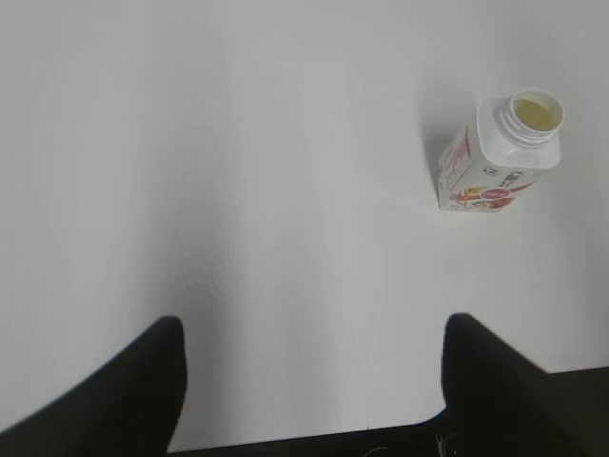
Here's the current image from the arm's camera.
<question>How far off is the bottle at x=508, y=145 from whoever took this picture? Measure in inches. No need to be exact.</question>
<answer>About 13 inches.</answer>
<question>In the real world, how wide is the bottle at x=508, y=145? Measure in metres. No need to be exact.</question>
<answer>It's about 0.07 metres across.</answer>
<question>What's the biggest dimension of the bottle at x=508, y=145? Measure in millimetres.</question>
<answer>I'd say 120 millimetres.</answer>
